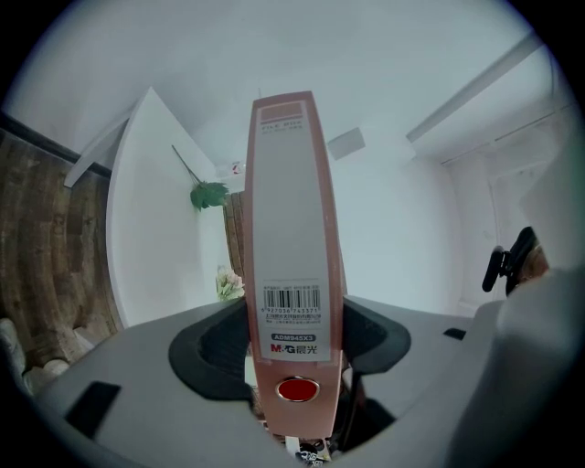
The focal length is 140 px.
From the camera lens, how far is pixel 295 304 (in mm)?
71

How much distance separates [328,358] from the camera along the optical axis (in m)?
0.06

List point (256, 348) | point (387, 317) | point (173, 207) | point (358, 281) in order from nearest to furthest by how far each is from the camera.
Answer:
point (387, 317), point (256, 348), point (173, 207), point (358, 281)

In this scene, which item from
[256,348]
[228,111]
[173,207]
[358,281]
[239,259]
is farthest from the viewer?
[239,259]

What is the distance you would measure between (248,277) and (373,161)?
47.07 inches

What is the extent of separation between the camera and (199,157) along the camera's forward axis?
0.52 m

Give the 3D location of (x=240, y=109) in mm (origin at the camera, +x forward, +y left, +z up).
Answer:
(457, 216, 527)

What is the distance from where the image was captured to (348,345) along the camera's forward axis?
65 mm

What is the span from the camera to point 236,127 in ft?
1.80

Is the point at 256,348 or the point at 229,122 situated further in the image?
the point at 229,122

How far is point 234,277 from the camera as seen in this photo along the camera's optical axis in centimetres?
61.3

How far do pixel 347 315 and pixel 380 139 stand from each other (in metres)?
1.18

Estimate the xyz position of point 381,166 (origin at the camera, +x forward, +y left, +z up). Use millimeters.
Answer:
(909, -697, 512)

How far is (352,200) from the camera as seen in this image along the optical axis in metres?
0.87

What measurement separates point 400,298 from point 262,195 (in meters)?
1.27

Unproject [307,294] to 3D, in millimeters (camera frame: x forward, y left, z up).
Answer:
(71, -9, -33)

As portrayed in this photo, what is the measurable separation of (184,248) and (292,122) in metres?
0.46

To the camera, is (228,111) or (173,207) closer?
(173,207)

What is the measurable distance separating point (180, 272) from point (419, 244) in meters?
1.47

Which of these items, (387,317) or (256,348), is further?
(256,348)

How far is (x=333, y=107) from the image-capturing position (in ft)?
1.77

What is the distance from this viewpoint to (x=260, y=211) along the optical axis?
8.2cm

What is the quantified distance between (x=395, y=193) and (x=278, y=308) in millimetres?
1209
